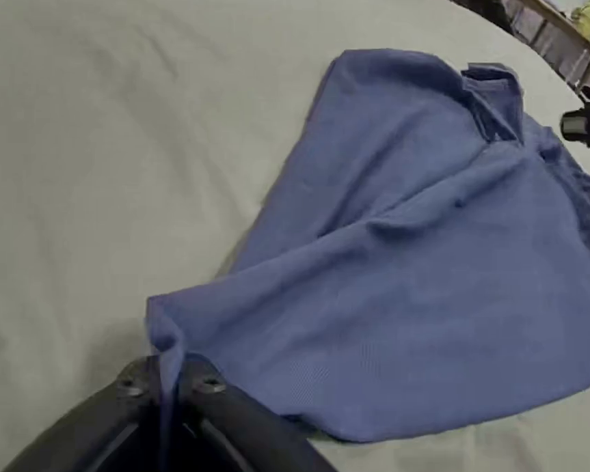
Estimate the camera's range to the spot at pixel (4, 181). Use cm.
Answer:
roughly 15.6 cm
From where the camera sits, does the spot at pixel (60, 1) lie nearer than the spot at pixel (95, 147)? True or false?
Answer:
false
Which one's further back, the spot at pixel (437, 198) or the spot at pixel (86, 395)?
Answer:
the spot at pixel (437, 198)
